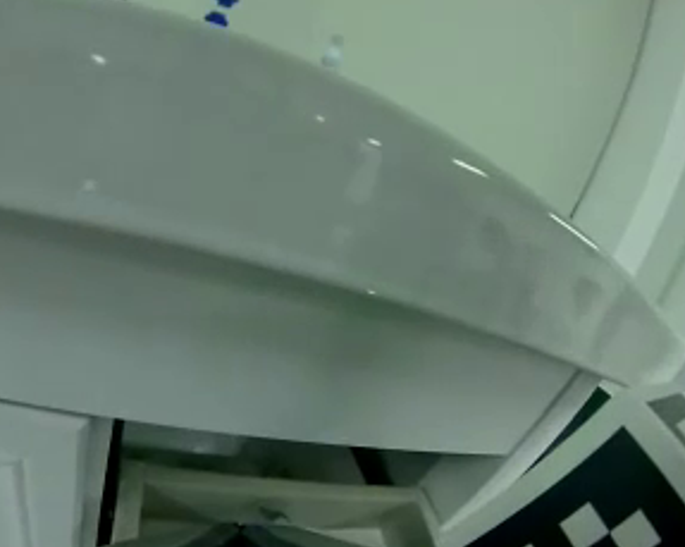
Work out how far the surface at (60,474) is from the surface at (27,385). 5.6 cm
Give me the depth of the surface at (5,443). 10.0 cm
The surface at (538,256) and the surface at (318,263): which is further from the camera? the surface at (538,256)
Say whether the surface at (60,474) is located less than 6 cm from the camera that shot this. no
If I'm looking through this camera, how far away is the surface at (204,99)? 6.6 cm
